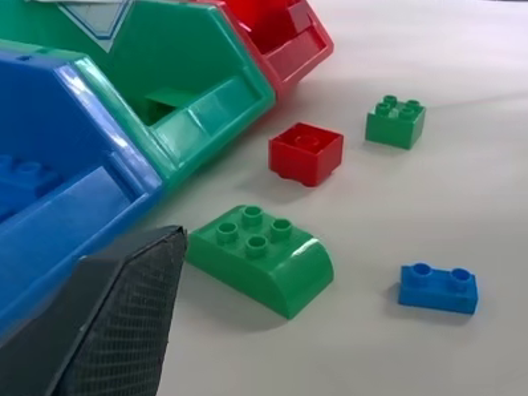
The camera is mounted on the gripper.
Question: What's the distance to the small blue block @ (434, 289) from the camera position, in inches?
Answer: Close to 8.5 in.

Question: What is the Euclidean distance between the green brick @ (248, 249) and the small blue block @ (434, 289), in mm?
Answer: Straight line: 78 mm.

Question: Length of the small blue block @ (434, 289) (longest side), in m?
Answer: I'd put the small blue block @ (434, 289) at 0.031 m.

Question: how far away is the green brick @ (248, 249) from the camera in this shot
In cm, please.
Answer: About 21.1 cm from the camera.

